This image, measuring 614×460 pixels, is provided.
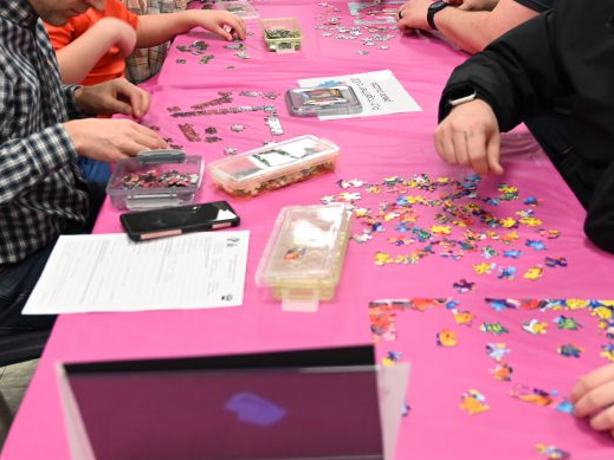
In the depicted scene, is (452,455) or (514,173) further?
(514,173)

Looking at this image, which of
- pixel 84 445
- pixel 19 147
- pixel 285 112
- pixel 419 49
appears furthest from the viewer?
pixel 419 49

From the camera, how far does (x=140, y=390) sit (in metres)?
0.90

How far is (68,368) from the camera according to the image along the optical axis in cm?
88

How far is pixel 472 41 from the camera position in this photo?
2.60 meters

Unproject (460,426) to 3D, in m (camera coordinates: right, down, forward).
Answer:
(0.20, 0.25, 1.15)

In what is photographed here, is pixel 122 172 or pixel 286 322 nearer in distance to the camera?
pixel 286 322

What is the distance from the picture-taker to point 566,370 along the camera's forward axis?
1.23m

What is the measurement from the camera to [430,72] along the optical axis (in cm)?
252

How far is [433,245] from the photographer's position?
1.57 m

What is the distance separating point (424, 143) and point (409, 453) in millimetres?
1029

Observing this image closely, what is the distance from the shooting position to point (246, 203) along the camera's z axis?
1766 mm

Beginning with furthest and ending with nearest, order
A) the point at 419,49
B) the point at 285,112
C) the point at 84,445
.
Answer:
the point at 419,49
the point at 285,112
the point at 84,445

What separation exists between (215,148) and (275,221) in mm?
416

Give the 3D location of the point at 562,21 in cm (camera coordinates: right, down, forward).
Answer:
(58, -47, 196)

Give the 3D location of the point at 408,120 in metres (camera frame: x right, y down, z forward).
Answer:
(0.25, -0.27, 2.16)

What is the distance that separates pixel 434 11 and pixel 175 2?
100cm

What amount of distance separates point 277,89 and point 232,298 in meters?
1.09

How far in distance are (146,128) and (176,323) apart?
2.30ft

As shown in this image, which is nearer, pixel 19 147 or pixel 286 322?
pixel 286 322

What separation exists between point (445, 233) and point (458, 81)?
486mm

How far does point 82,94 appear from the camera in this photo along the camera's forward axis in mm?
2331

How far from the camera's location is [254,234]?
1641mm
